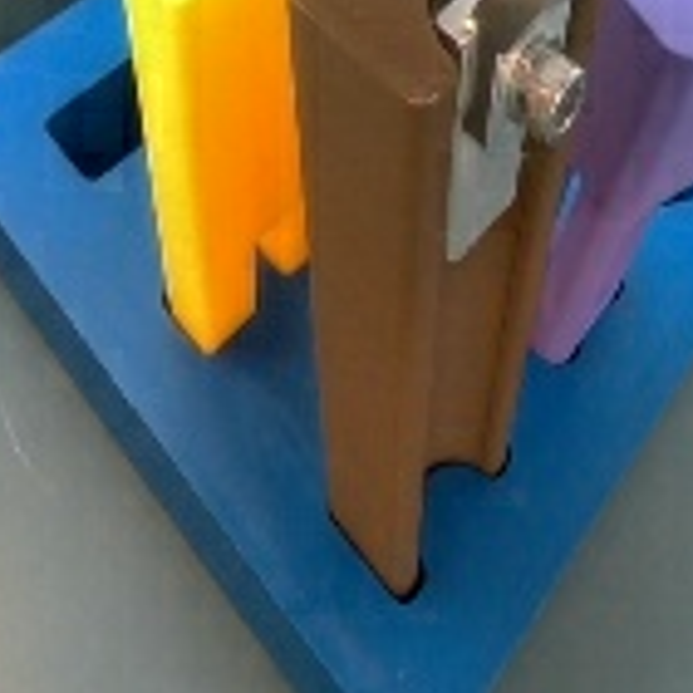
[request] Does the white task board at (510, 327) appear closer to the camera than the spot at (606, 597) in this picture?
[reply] white task board not visible
[request] Find the board and give the pixel.
[reply] (203, 449)
[request] I'd like the distance from the camera to the spot at (31, 489).
[reply] 27 cm
[request] What's the depth of the spot at (508, 385) in this frame?
[reply] 20 cm
